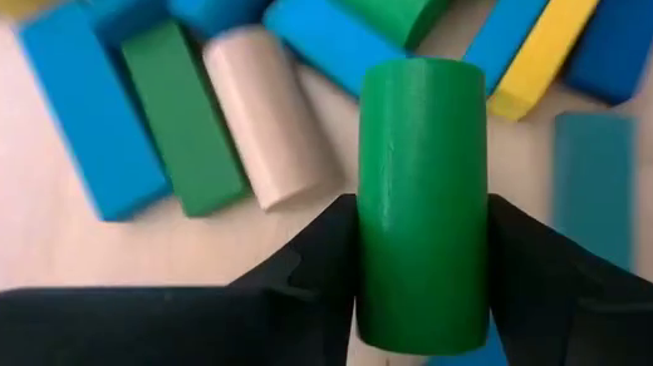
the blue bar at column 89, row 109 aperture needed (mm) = 29
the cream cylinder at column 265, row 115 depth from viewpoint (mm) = 138
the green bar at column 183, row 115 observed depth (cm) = 15
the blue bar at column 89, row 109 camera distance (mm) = 153
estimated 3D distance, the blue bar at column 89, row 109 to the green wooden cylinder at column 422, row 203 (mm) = 139
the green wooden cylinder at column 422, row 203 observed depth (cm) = 8
